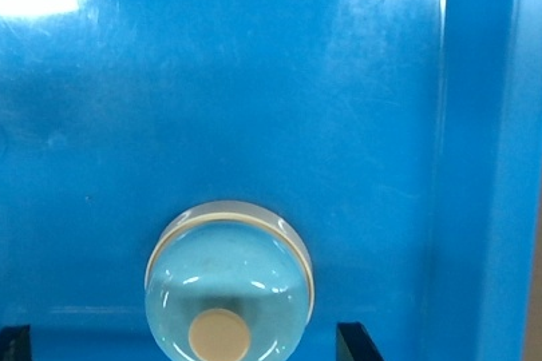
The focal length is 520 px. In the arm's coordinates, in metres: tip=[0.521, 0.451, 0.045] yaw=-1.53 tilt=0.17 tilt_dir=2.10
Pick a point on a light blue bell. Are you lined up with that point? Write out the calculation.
Light blue bell: pixel (228, 288)
Going straight down, the gripper lands at: (184, 328)
Error right in the image ≈ 0.013 m
Error up in the image ≈ 0.011 m
Image right, in the arm's axes = (cos(yaw), sin(yaw)) = (cos(-1.53), sin(-1.53)) = (0.041, -0.999)
Image up, in the arm's axes = (-sin(yaw), cos(yaw)) = (0.999, 0.041)
Move = error right × image right + error up × image up = 0.013 × (0.041, -0.999) + 0.011 × (0.999, 0.041) = (0.012, -0.013) m
Goal = tip + move = (0.521, 0.451) + (0.012, -0.013) = (0.533, 0.438) m
Length of the move = √(0.012² + (-0.013)²) = 0.018 m
Lined up (within 0.02 m)? 0.018 < 0.02, so yes
